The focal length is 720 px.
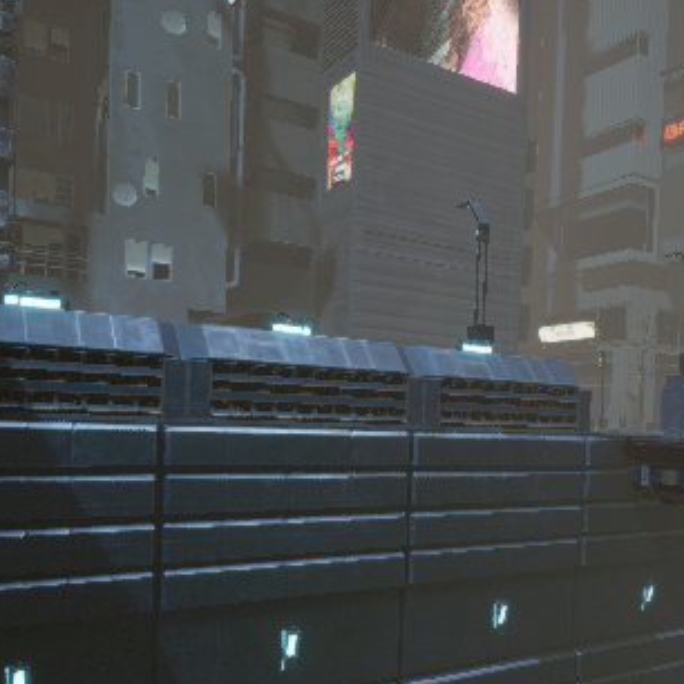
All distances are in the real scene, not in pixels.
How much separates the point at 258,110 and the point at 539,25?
38.9 meters

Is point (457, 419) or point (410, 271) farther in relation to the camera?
point (410, 271)

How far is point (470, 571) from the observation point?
56.7ft

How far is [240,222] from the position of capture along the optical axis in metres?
28.8

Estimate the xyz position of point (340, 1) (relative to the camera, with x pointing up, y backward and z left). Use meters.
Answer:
(13.84, -32.04, 0.11)

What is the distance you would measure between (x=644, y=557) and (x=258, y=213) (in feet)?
65.0

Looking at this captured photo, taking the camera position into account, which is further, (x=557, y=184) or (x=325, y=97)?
(x=557, y=184)

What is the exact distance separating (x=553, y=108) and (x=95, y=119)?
137 ft

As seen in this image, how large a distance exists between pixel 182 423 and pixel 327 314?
17.1 m

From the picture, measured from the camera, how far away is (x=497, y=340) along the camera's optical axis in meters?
33.4

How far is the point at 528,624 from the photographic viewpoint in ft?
60.6

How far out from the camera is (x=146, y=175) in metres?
27.0

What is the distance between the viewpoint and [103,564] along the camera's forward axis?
41.7ft

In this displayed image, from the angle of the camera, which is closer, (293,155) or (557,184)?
(293,155)

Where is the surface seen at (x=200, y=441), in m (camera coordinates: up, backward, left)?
(-2.03, -13.92, 2.82)

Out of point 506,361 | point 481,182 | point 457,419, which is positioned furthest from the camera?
point 481,182

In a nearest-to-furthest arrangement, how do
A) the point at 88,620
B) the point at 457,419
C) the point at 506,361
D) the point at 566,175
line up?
the point at 88,620 → the point at 457,419 → the point at 506,361 → the point at 566,175

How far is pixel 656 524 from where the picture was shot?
21.1 m

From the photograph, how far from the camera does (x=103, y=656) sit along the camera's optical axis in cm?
1274

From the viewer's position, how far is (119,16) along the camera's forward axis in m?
26.9

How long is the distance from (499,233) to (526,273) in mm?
5754

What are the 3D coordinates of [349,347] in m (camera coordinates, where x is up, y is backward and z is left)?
(-0.24, -17.01, -0.17)

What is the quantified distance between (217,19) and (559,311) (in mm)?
36534
